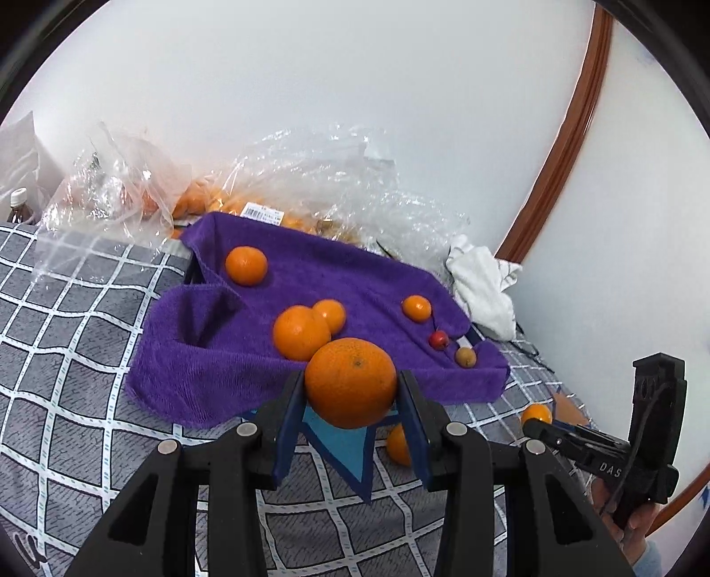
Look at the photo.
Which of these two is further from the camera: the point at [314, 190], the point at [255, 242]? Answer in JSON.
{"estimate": "point at [314, 190]"}

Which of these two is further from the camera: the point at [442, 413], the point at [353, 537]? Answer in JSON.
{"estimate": "point at [353, 537]"}

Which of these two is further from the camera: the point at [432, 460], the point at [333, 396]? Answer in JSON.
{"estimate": "point at [333, 396]"}

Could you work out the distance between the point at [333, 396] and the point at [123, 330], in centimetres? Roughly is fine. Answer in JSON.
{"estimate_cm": 16}

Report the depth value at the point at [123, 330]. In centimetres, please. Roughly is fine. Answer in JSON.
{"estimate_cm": 14}

